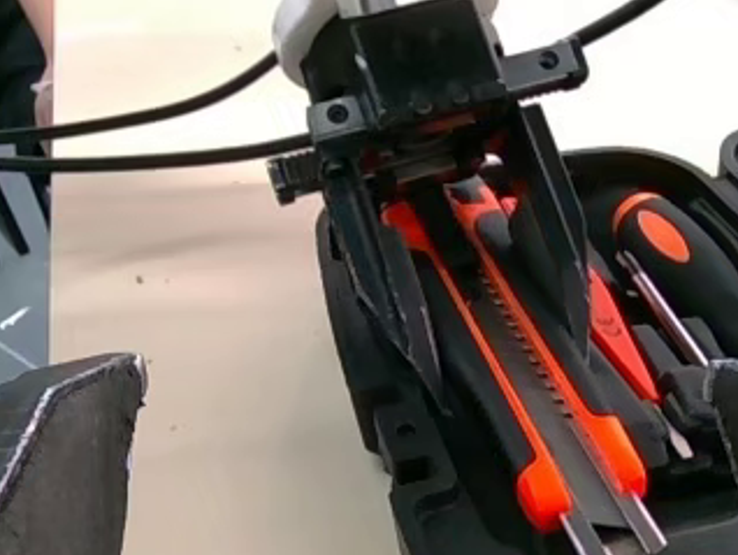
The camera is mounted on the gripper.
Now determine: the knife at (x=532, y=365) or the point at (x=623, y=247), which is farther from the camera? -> The point at (x=623, y=247)
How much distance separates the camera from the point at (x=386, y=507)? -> About 23.9 centimetres
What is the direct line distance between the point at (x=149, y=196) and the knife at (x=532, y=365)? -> About 20.0 centimetres
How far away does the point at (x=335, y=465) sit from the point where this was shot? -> About 25.1 centimetres
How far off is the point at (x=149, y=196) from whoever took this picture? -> About 37.0 centimetres
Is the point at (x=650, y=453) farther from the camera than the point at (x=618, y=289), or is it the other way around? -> The point at (x=618, y=289)
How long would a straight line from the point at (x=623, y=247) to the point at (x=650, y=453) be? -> About 9.6 centimetres
